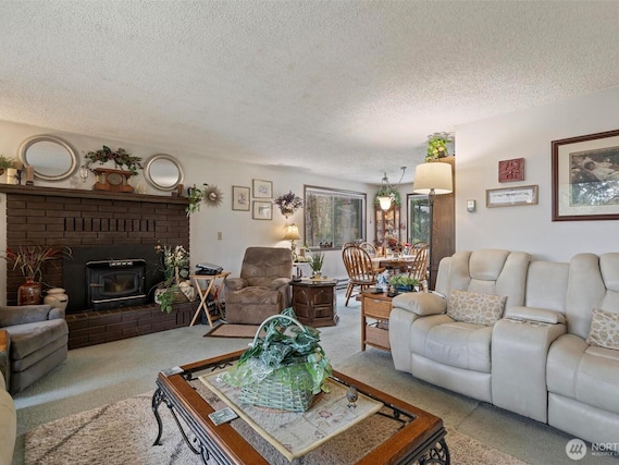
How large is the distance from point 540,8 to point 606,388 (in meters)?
1.99

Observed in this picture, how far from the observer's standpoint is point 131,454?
1.74m

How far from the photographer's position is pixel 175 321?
4.09 m

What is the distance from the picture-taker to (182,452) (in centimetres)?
175

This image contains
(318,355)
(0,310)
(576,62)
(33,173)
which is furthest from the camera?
(33,173)

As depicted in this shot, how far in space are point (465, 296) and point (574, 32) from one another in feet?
6.33

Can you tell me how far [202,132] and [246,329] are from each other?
7.81 ft

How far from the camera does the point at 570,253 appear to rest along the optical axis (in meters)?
2.67

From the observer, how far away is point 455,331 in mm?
2314

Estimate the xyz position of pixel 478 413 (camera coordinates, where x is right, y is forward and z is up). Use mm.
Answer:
(1117, 2107, -1195)

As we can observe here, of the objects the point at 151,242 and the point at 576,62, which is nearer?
the point at 576,62

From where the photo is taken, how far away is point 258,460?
1.09 meters

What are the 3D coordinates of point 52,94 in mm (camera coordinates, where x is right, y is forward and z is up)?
(-2146, 2753, 1157)

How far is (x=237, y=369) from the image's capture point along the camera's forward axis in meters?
1.49

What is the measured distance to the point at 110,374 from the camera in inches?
108

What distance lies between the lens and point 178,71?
7.70 feet

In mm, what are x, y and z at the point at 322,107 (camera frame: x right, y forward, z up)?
(122, 2986, 1160)

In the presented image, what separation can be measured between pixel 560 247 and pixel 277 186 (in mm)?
4202

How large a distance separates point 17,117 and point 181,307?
2618 millimetres

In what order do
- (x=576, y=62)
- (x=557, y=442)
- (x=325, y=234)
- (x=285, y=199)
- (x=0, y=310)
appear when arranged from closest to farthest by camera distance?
1. (x=557, y=442)
2. (x=576, y=62)
3. (x=0, y=310)
4. (x=285, y=199)
5. (x=325, y=234)

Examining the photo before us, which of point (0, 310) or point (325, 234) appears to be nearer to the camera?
point (0, 310)

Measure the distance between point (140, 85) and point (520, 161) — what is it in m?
3.35

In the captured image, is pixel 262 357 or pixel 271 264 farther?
pixel 271 264
